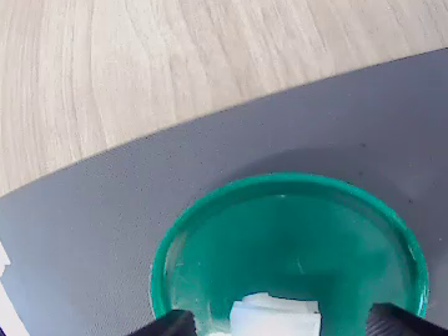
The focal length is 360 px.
Between the point at 73,334 and the white terminal near 277,332, the one that lies farther from the camera is the point at 73,334.
Measured point to point, the point at 73,334 and the white terminal near 277,332 are 10.5 centimetres apart.
The scene depth at the green lid near 288,234 is 9.3 centimetres.
The distance between the lens and the point at 60,63 is 11.3 centimetres.
The actual distance between the green lid near 288,234 and the point at 93,170 is close to 6.7 centimetres.
